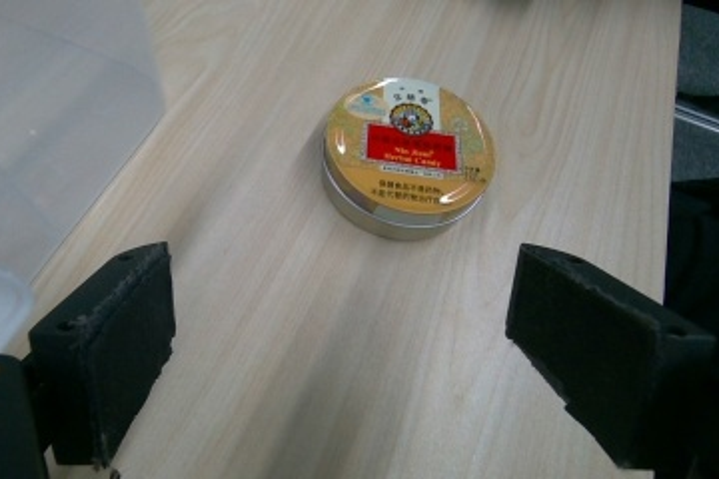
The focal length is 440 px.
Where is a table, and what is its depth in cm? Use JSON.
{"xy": [280, 330], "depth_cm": 16.2}
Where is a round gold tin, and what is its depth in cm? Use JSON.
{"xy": [408, 156], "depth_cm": 17.3}
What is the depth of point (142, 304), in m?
0.08
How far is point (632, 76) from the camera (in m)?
0.24
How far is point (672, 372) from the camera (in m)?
0.06
